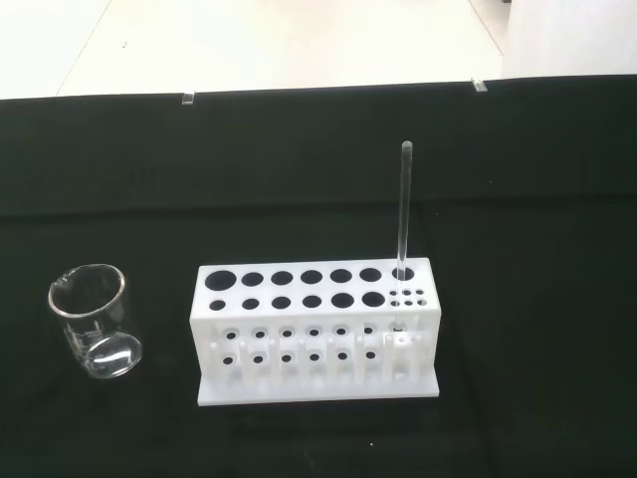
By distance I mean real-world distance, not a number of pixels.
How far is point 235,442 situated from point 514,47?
1.580 m

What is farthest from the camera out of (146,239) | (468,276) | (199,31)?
(199,31)

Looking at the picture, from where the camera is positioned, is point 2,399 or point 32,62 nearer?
point 2,399

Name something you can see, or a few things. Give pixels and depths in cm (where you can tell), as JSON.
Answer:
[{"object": "white test tube rack", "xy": [315, 333], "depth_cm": 57.4}, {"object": "empty little beaker", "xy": [95, 320]}, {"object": "glass rod", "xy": [405, 208]}]

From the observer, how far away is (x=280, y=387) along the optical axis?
58.8cm

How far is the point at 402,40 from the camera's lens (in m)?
2.937

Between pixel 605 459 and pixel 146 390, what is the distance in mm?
423

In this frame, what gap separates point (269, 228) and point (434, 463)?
359 mm

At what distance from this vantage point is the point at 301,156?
35.31 inches

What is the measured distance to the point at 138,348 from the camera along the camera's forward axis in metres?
0.623

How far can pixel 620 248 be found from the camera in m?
0.736

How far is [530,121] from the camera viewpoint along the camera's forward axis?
960 mm

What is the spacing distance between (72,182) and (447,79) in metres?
2.086

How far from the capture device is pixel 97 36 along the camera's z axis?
3.049m

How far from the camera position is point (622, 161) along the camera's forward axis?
87.2 centimetres

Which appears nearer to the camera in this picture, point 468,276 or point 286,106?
point 468,276

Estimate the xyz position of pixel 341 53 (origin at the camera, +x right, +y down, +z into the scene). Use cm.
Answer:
(9.6, -87.1, 285.0)

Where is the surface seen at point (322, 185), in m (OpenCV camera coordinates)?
(0.002, -0.075, 0.841)
